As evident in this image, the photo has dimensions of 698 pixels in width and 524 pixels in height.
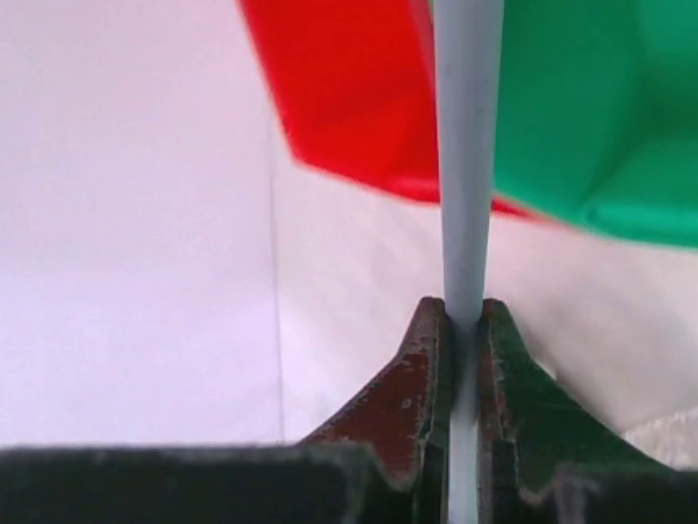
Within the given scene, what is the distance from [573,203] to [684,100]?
0.175ft

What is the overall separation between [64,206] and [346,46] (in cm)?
23.1

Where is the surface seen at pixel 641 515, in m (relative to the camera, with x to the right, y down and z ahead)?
(0.013, 0.012, 0.031)

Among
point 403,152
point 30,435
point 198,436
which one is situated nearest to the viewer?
point 403,152

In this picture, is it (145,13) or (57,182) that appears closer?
(145,13)

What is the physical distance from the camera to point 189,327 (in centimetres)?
61.0

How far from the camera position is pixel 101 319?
1.770 ft

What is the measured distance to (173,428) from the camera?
70.2 centimetres

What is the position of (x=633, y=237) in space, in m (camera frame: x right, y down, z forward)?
(0.090, -0.008, 0.212)

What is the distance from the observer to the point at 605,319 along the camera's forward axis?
0.30m

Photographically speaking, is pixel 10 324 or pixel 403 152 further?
pixel 10 324

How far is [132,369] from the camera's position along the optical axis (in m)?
0.60

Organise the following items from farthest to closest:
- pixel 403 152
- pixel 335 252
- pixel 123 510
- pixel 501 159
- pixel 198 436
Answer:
pixel 198 436 → pixel 335 252 → pixel 403 152 → pixel 501 159 → pixel 123 510

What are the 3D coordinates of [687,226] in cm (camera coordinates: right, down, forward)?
(9.7, -1.0, 18.9)

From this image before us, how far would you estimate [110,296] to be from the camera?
52.8 centimetres

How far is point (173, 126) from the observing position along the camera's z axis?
1.508ft

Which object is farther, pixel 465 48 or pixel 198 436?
pixel 198 436

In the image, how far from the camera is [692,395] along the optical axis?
0.28 m

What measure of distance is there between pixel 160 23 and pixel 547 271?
0.25 m

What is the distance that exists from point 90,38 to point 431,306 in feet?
1.05

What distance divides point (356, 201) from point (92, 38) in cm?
17.0

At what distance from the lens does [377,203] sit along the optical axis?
43.0cm

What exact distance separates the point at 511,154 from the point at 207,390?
542 millimetres
